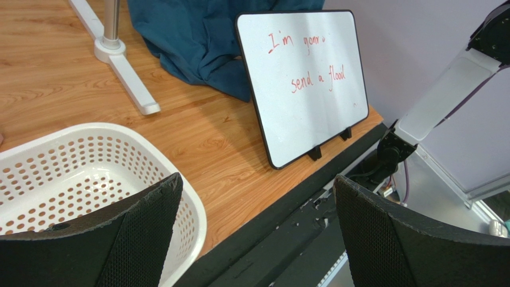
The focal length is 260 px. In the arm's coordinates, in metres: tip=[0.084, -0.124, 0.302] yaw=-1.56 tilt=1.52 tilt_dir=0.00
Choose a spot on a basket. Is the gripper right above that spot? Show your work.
Basket: pixel (69, 172)
Spot straight below the gripper: (192, 261)
Offset right in the picture ≈ -0.187 m
Offset up in the picture ≈ 0.117 m
Picture right, in the arm's axes = (cos(yaw), sin(yaw)) = (cos(-1.56), sin(-1.56)) = (0.011, -1.000)
Picture up, in the arm's axes = (-sin(yaw), cos(yaw)) = (1.000, 0.011)
Move = offset right · picture right + offset up · picture up = -0.187 · (0.011, -1.000) + 0.117 · (1.000, 0.011) = (0.115, 0.188) m
New position = tip + move = (0.084, -0.124) + (0.115, 0.188) = (0.199, 0.064) m
Length of the move = √(0.115² + 0.188²) = 0.220 m
Lined up (within 0.02 m)? 0.220 ≥ 0.02, so no
